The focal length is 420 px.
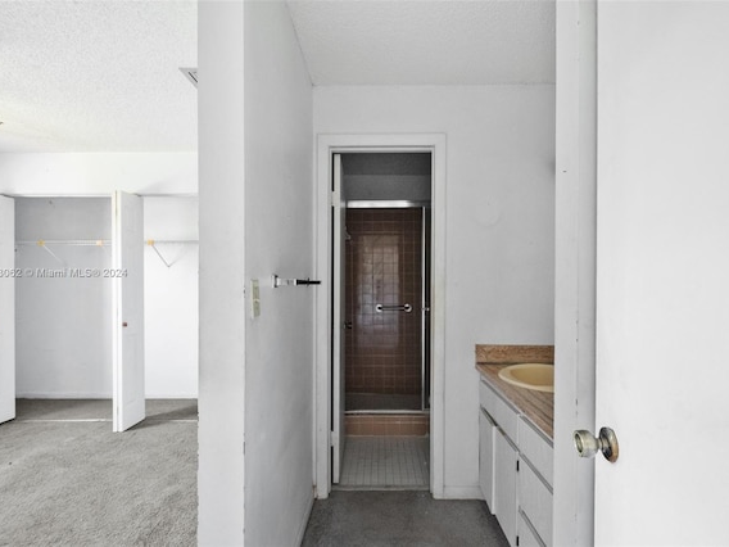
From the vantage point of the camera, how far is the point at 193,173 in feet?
12.0

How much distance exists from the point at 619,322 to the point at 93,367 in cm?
490

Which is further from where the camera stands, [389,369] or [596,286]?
[389,369]

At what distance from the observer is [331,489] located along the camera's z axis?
2419 millimetres

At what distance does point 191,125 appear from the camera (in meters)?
3.01

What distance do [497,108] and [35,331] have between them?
15.7 feet

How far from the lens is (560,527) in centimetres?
104

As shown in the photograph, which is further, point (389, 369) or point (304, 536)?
point (389, 369)

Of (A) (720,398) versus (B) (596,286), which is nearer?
(A) (720,398)

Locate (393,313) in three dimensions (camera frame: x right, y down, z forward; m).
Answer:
(0.30, 0.42, 4.37)

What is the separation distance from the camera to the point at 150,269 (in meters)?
4.38

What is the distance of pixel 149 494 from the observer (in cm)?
243

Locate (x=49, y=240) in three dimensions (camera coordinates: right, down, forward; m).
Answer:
(-3.15, -0.33, 4.28)

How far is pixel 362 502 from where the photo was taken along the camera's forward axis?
229 centimetres

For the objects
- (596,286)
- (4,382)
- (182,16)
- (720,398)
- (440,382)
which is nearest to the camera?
(720,398)

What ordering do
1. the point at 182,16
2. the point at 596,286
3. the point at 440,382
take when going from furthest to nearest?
the point at 440,382, the point at 182,16, the point at 596,286

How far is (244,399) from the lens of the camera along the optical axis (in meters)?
1.16

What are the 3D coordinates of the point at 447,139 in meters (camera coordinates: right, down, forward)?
(0.47, -0.76, 2.36)

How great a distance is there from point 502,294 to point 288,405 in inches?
52.7

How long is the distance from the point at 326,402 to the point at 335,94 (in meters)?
1.74

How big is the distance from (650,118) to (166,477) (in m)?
3.03

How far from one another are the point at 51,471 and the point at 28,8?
8.67 ft

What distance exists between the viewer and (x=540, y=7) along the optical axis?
170 cm
